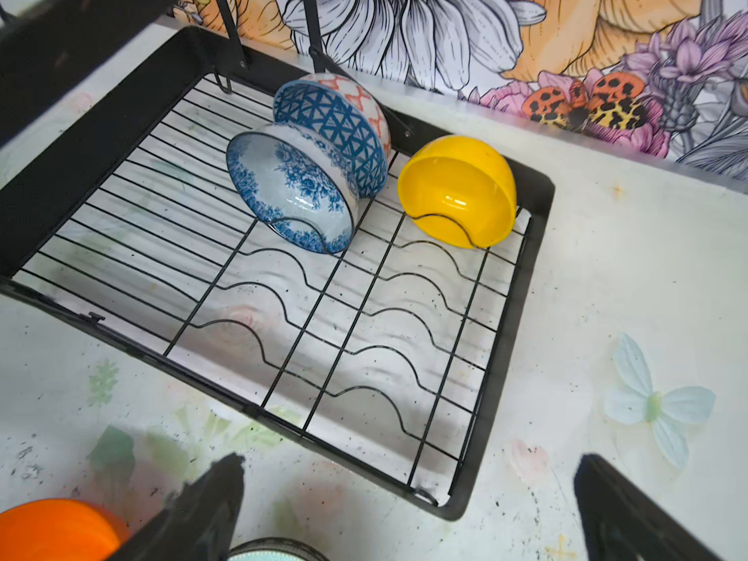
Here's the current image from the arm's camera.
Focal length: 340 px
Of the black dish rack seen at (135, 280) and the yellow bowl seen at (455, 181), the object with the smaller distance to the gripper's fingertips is the yellow bowl.
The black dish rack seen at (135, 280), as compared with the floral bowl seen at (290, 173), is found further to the left in the image.
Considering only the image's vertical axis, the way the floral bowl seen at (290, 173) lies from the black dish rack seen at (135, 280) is up.
